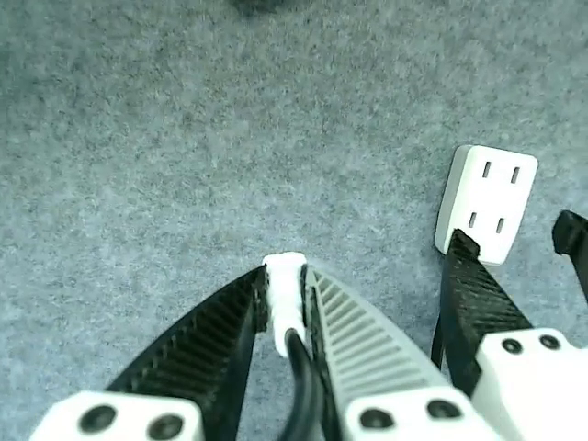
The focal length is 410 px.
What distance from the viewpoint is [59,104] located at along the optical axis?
187 mm

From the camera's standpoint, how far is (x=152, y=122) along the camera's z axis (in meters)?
0.19

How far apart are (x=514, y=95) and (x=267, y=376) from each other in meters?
0.18

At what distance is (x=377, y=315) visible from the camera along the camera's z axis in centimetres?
10.6

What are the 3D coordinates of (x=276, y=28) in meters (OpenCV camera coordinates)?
(-0.008, -0.084, 0.180)

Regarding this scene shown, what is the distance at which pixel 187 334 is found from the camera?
9.9 cm

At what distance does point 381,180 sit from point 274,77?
67 mm

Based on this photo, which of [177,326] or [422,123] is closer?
[177,326]

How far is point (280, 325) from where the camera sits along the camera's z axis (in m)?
0.12

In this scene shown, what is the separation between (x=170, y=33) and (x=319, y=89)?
6.9cm

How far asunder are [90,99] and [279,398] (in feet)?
0.56

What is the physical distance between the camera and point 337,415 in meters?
0.08

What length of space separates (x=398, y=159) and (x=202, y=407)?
0.14 m

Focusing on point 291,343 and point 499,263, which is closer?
point 291,343

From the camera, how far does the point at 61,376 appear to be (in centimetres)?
21.4

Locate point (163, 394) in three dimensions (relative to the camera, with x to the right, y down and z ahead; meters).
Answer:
(-0.025, 0.033, 0.080)

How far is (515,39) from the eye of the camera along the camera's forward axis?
0.590ft

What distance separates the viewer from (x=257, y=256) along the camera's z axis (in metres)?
0.20

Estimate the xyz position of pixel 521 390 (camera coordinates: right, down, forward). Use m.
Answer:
(0.053, 0.039, 0.097)

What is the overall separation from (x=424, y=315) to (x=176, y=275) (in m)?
0.12

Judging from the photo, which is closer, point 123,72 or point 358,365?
point 358,365
